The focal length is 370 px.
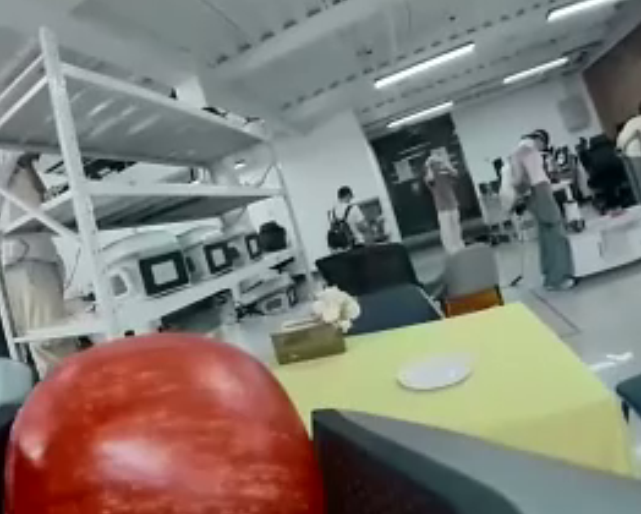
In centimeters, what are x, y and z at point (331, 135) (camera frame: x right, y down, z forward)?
(24.8, -197.9, 617.5)

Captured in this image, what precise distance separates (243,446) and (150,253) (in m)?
1.37

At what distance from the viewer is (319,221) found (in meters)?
6.45

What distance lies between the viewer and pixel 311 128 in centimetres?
618.0

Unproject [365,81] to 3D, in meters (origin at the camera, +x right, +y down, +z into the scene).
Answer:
(0.753, -2.426, 5.188)

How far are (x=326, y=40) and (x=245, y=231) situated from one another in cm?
269.8

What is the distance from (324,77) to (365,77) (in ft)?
2.33

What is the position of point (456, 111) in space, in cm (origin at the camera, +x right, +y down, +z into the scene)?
(229.7, -226.2, 608.5)

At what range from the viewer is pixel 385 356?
1.03 metres

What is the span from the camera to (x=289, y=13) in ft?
9.69

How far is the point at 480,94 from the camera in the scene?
5938mm

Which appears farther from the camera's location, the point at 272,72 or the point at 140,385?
the point at 272,72

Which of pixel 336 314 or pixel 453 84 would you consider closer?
pixel 336 314

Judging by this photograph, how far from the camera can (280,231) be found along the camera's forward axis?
6.64 metres

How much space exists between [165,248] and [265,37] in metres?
2.74

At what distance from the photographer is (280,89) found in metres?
4.61

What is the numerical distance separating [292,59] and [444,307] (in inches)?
121.67

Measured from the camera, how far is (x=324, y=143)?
6.21 metres

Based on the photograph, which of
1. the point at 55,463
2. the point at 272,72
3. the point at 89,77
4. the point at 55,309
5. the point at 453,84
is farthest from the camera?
the point at 453,84

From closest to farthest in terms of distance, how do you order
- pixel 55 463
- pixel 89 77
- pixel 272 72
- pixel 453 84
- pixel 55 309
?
pixel 55 463 → pixel 89 77 → pixel 55 309 → pixel 272 72 → pixel 453 84

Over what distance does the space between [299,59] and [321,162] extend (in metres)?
2.42

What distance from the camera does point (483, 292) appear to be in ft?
7.50
